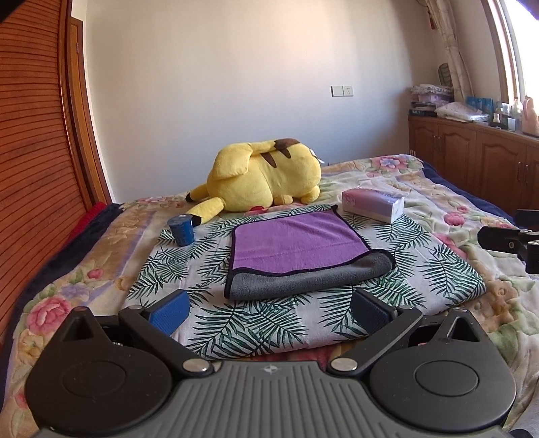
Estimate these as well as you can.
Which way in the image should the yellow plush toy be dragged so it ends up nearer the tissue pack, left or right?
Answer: Right.
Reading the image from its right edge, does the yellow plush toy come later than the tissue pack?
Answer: Yes.
